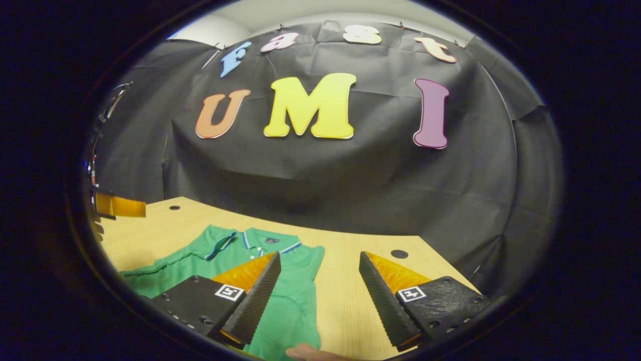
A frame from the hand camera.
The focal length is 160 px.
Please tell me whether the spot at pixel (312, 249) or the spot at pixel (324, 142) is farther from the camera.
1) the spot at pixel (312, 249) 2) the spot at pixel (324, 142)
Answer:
2)
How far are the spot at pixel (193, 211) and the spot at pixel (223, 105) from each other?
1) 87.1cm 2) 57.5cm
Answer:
2)
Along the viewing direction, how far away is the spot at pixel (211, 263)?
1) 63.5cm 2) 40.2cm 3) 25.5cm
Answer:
3)
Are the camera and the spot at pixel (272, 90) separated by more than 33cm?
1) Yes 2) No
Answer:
1)
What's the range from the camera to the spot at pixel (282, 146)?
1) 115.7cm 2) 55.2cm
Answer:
2)
